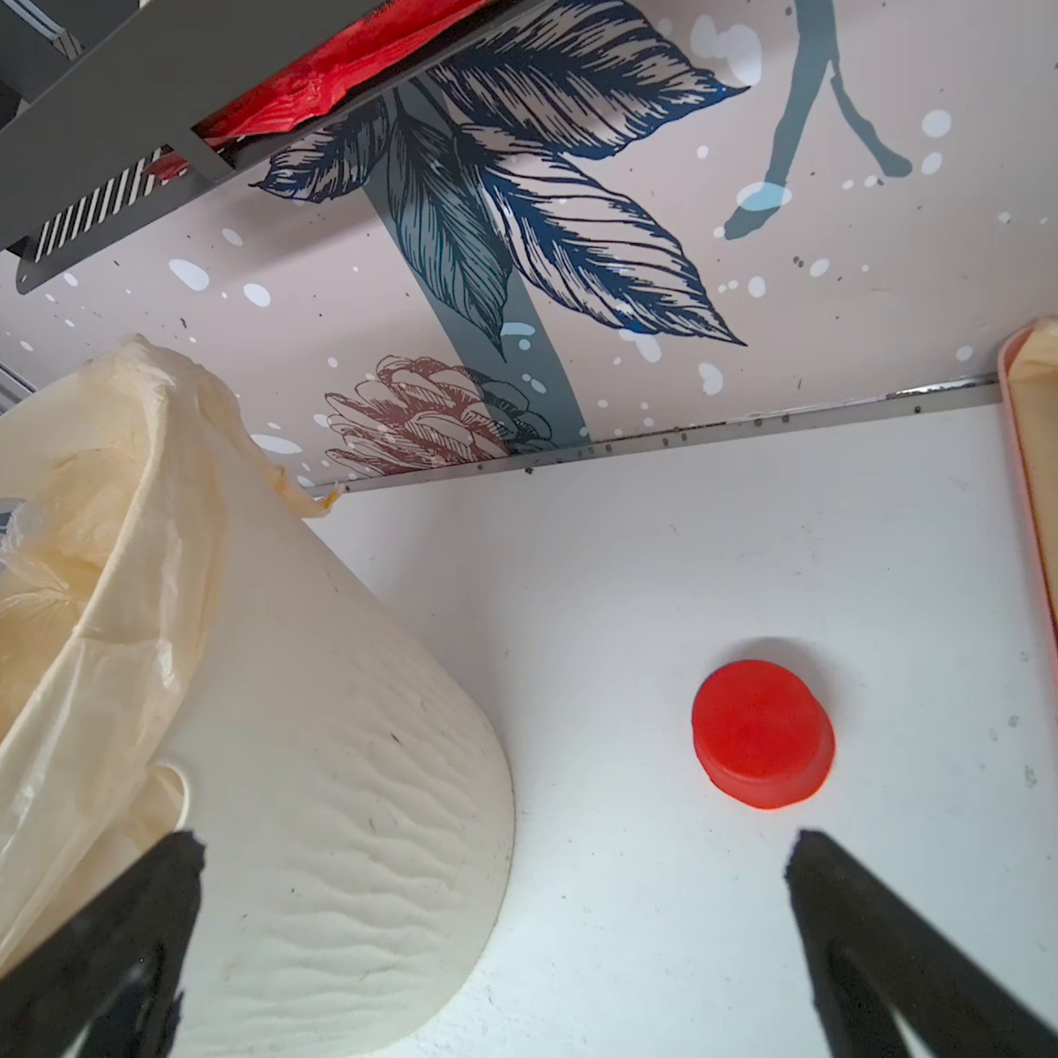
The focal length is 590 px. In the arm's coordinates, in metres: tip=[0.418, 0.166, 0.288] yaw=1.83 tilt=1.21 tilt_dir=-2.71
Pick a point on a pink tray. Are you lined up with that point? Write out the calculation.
Pink tray: at (1033, 548)
Spot straight below the gripper: (731, 1006)
Error right in the image ≈ 0.206 m
Error up in the image ≈ 0.179 m
Image right, in the arm's axes = (cos(yaw), sin(yaw)) = (cos(1.83), sin(1.83)) = (-0.256, 0.967)
Image up, in the arm's axes = (-sin(yaw), cos(yaw)) = (-0.967, -0.256)
Move = error right × image right + error up × image up = 0.206 × (-0.256, 0.967) + 0.179 × (-0.967, -0.256) = (-0.226, 0.153) m
Goal = tip + move = (0.418, 0.166) + (-0.226, 0.153) = (0.192, 0.319) m
Distance to move = √((-0.226)² + 0.153²) = 0.273 m
Lined up (within 0.02 m)? 0.273 ≥ 0.02, so no
